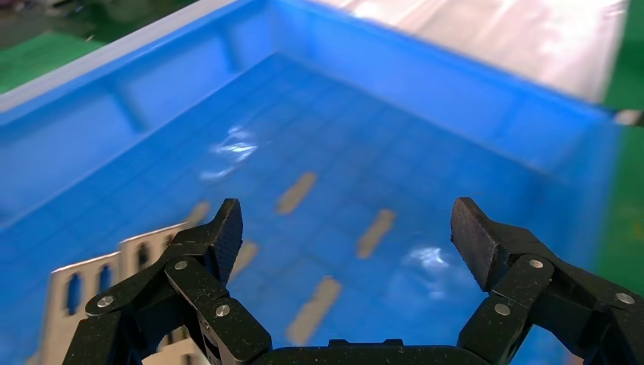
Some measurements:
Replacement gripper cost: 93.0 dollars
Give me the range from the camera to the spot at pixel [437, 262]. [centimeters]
approx. 25.4 cm
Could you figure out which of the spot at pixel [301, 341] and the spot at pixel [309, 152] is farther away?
the spot at pixel [309, 152]
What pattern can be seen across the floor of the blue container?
It has a grid of faint lines forming squares.
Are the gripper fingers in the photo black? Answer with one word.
Yes
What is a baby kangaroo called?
A joey
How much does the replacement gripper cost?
93.0 dollars
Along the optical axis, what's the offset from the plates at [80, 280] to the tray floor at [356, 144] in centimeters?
approx. 9.4 cm
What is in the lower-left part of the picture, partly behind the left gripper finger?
Metal plates with slots
